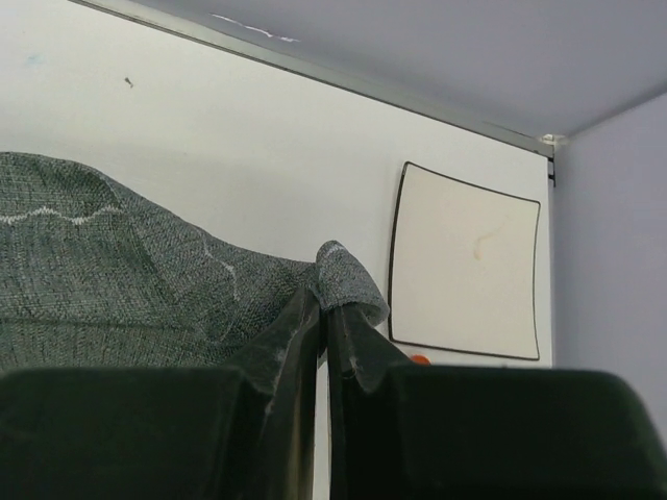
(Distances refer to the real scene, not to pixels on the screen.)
**What is the distance between the point at (374, 143) and the point at (542, 67), measured point to point? A rough figure will do.**
The distance from the point at (374, 143) to the point at (542, 67) is 0.22 meters.

**What is the distance between the camera and the point at (307, 290)? A rough figure will do.**
Along the camera's viewing axis, the point at (307, 290) is 0.14 meters out.

**Straight-line distance, the point at (523, 279) to the point at (429, 110)? A rough figure will do.**
distance from the point at (523, 279) to the point at (429, 110) is roughly 0.26 meters

